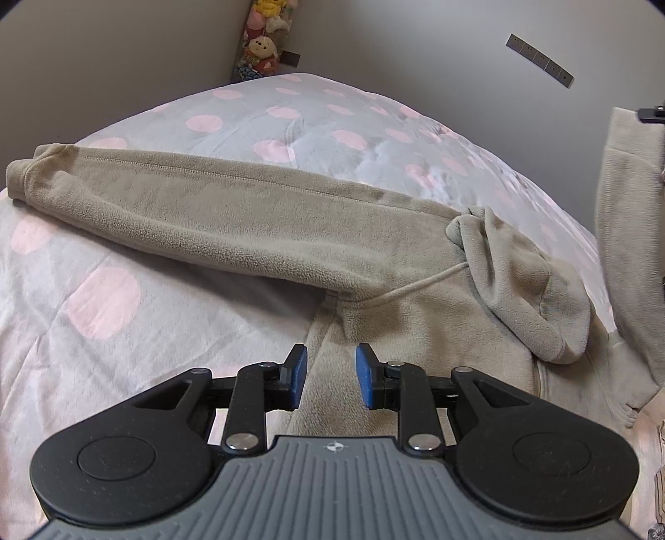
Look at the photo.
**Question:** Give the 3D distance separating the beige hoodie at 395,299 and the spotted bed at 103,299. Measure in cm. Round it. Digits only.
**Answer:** 26

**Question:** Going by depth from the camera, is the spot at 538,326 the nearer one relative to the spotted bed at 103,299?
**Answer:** No

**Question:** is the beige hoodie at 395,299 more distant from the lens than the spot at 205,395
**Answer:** Yes

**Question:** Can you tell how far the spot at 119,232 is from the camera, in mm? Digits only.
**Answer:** 234

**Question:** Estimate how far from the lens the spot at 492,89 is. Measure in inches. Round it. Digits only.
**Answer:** 52

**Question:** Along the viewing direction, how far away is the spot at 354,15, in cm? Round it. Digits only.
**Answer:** 129

